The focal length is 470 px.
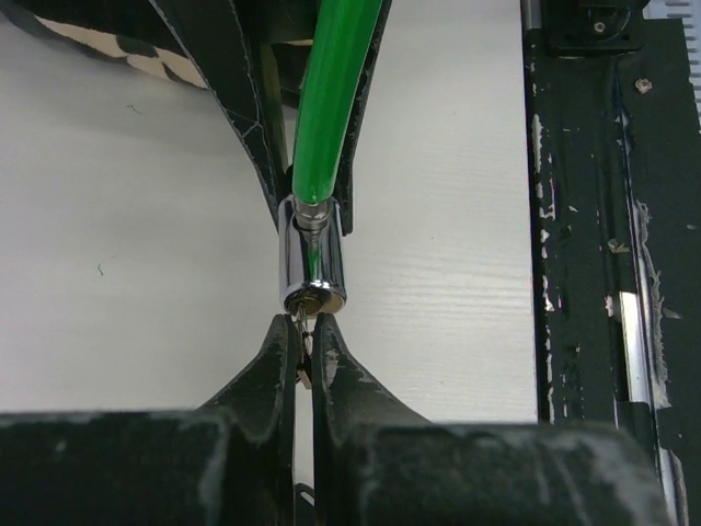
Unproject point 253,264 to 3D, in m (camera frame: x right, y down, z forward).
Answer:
(-0.070, 0.001, 0.333)

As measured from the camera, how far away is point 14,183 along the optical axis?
13.97 inches

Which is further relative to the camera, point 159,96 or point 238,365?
point 159,96

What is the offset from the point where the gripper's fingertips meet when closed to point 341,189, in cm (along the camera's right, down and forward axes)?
(1.0, -4.6, 2.4)

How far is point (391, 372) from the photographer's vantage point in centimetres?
31.1

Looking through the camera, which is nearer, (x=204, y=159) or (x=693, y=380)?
(x=693, y=380)

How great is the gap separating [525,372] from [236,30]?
26.9cm

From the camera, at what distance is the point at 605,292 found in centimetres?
32.3

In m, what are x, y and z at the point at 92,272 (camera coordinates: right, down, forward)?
(-0.190, 0.007, 0.333)

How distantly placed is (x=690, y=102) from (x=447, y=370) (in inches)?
10.41

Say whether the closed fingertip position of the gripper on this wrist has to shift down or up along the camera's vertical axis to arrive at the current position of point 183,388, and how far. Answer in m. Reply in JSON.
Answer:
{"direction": "down", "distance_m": 0.065}

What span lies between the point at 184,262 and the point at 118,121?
13.8cm

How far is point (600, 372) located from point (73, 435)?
1.093ft

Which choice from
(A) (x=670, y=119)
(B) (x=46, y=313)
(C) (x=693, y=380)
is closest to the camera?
(C) (x=693, y=380)

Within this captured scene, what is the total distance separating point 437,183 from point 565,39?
0.152 meters

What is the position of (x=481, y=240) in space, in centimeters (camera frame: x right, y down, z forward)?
(9.0, -1.5, 33.6)

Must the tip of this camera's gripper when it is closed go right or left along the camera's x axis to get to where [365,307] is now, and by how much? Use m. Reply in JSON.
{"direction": "right", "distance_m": 0.023}

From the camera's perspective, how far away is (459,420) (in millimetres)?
301

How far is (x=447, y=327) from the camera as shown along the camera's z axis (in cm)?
31.9

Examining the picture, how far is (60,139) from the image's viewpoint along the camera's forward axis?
365 millimetres

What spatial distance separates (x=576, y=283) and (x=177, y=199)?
287 mm

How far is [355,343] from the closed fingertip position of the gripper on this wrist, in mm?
172

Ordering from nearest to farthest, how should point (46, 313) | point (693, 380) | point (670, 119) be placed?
point (693, 380), point (46, 313), point (670, 119)

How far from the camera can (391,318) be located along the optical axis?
32.1 cm

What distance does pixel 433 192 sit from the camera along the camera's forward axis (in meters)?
0.346

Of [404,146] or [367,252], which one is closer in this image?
[367,252]

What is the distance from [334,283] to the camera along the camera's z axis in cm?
14.0
